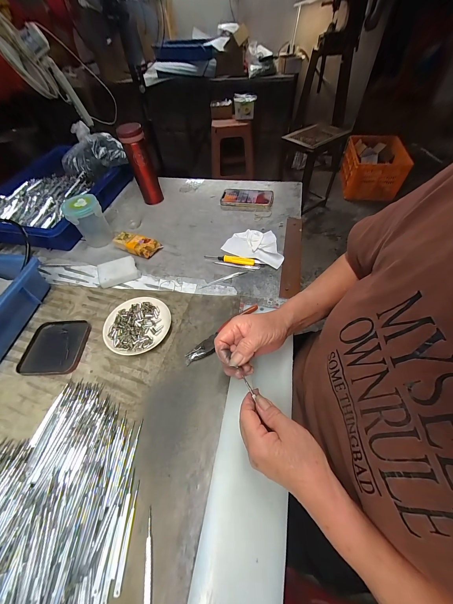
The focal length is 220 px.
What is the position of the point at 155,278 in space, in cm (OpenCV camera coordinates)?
(-15.9, -5.3, 50.1)

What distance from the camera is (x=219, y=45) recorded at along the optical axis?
52.03 inches

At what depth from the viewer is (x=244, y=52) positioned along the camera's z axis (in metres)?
1.204

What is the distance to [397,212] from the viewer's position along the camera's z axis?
0.869ft

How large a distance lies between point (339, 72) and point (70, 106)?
5.312ft

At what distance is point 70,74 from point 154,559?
2.247m

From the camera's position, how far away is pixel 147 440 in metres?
0.317

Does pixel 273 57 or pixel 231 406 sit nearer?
pixel 231 406

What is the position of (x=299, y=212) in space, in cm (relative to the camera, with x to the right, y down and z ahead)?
(19.2, -23.4, 58.8)

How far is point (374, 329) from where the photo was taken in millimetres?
222

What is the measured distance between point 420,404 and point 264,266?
359 millimetres

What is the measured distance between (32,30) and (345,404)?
77.39 inches

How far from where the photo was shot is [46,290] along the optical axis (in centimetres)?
47.9

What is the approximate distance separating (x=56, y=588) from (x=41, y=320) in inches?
15.29

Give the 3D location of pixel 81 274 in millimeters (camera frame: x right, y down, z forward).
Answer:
(-331, -64, 516)

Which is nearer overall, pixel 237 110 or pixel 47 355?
pixel 47 355

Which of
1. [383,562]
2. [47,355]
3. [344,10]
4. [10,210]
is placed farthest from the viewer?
[344,10]

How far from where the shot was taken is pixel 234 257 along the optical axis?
0.503 metres

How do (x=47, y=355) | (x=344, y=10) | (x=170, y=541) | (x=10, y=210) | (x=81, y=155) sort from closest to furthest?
(x=170, y=541)
(x=47, y=355)
(x=10, y=210)
(x=81, y=155)
(x=344, y=10)

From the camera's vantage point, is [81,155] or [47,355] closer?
[47,355]

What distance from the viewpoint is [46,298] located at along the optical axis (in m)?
0.475

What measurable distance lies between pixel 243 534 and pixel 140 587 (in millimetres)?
119

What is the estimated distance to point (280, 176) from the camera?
6.540ft
